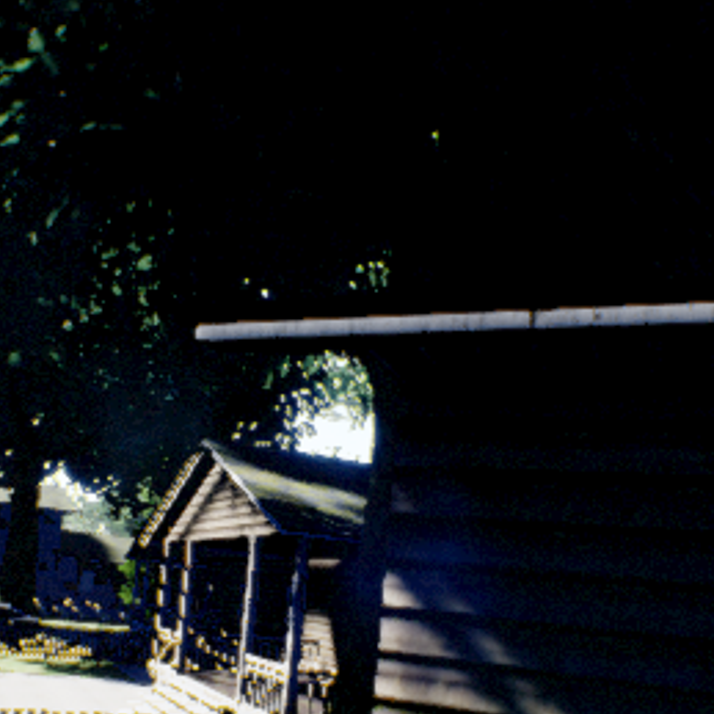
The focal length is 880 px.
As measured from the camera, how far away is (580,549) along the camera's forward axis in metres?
4.14

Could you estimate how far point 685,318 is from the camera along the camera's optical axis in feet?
10.1

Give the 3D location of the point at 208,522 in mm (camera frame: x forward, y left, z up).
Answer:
(20785, 3647, -4101)

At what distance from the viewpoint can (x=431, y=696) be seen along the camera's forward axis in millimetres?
4140

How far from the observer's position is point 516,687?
4033 mm

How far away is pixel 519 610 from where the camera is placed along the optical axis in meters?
4.14

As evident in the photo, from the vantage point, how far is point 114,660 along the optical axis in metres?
33.4

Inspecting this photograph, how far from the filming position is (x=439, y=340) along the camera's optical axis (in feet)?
11.4

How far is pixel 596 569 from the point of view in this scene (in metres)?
4.09

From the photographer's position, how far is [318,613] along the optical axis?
2599 centimetres

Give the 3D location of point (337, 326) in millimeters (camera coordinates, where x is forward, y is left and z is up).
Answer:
(3503, 89, 91)
